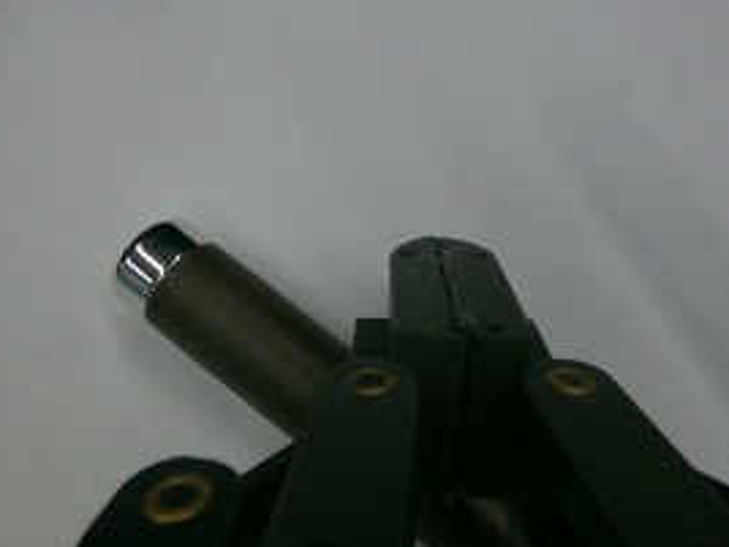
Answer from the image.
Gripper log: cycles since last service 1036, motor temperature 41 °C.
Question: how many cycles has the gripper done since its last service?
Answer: 1036 cycles

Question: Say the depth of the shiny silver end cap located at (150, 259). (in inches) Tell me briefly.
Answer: 4.5 inches from the camera.

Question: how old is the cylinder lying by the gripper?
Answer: Can't tell its age from the photo.

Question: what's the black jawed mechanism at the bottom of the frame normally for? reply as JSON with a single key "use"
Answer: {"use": "gripping and holding objects"}

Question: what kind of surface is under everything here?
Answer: It's a plain, smooth, pale grey or white surface.

